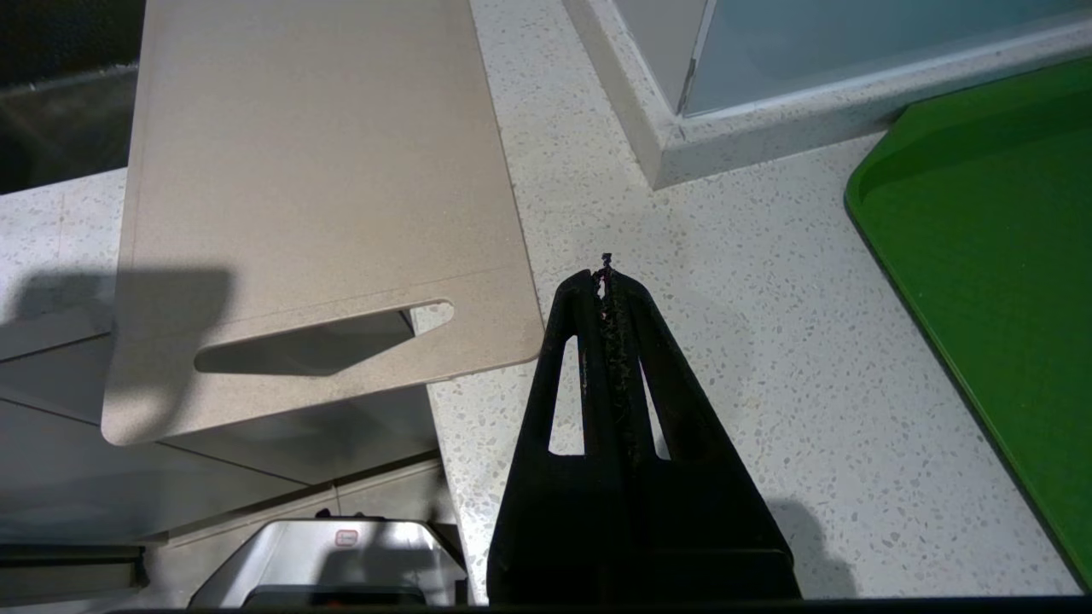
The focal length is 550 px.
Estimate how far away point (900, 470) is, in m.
0.267
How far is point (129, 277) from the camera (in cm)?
32.9
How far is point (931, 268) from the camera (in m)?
0.320
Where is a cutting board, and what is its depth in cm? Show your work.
Location: (306, 196)
Edge pixels: (122, 222), (519, 222)
Size in the image = 519 − 122 = 397 px
Real size ≈ 25.2 cm
Depth = focal length × real size ÷ size in the image = 550 × 25.2 ÷ 397 = 34.9 cm
